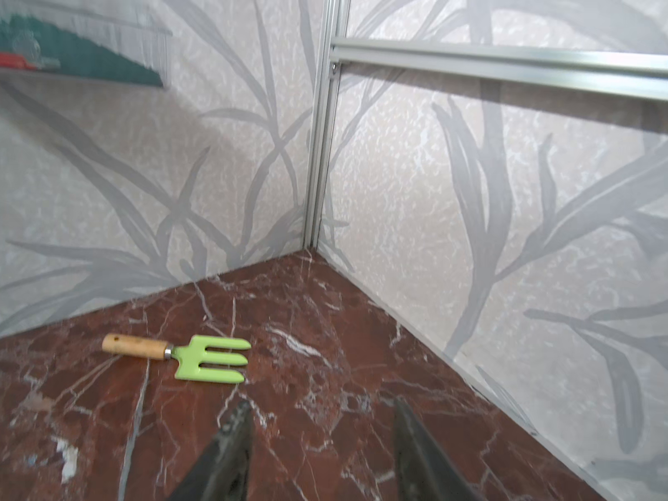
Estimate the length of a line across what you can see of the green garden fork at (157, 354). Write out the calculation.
Real size ≈ 18.8 cm
Endpoints: (104, 350), (247, 361)
Size in the image = √((247 − 104)² + (361 − 350)²) = 143 px
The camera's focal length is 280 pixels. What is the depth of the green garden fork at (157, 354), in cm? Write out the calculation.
Distance = focal length × real size ÷ size in the image = 280 × 18.8 ÷ 143 = 36.8 cm
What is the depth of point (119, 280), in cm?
49.4
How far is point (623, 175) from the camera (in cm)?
28.7
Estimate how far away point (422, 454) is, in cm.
6.6
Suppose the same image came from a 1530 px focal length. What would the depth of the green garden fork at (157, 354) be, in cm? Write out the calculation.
Distance = focal length × real size ÷ size in the image = 1530 × 18.8 ÷ 143 = 201.1 cm
